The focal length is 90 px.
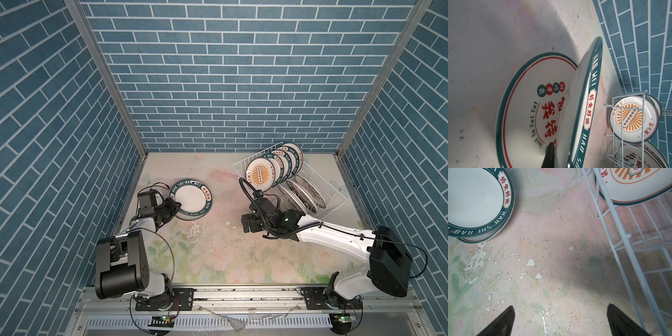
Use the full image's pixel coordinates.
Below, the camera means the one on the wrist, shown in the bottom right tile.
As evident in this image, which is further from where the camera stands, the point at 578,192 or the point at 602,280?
the point at 578,192

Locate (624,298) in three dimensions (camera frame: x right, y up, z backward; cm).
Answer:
(12.3, -8.2, -17.6)

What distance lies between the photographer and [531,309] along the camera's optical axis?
0.658 feet

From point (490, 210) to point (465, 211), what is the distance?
0.191 feet

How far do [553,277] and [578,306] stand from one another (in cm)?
7.5

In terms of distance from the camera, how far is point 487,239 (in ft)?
0.772

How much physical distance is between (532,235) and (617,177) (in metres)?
0.211

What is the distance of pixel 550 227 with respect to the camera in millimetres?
234

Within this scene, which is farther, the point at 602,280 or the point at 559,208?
the point at 559,208

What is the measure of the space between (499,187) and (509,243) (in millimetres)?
133

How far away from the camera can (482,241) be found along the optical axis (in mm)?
243

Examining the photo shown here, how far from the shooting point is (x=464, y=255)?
0.262m

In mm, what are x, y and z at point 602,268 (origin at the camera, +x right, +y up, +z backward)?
(87, -32, -194)

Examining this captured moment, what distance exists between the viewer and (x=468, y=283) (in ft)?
0.793

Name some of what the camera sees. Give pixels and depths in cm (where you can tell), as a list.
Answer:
- white wire dish rack [627,249]
- green-rimmed white plate [466,197]: 24.1 cm

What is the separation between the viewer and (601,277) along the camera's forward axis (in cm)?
19.1

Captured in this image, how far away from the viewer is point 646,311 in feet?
0.544
